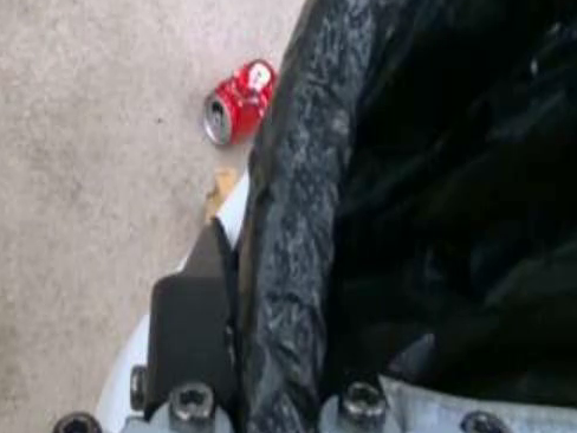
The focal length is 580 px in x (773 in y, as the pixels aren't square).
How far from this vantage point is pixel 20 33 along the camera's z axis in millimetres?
657

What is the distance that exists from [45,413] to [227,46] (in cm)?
53.3

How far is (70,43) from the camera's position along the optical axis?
0.70 metres

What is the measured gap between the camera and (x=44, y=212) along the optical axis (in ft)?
1.87

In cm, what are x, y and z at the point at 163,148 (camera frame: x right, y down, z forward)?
(-15.5, -6.4, 71.2)

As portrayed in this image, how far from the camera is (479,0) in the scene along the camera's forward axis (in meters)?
0.17

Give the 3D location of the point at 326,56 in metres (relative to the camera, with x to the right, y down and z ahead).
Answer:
(0.007, -0.022, 0.114)

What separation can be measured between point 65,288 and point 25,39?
0.842 feet

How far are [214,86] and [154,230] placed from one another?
0.777 feet

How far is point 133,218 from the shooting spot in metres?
0.64

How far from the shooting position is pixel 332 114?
0.11 m

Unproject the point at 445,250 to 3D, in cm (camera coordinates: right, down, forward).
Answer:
(5.1, 0.9, 20.6)

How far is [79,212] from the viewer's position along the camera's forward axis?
23.45 inches

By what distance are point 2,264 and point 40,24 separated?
0.27m

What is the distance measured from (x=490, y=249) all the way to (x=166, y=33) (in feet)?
2.24

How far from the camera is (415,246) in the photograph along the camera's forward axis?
8.01 inches

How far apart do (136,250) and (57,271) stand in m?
0.10

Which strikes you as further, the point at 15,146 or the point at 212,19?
the point at 212,19

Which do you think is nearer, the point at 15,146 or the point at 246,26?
the point at 15,146

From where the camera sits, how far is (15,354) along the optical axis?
1.595 feet
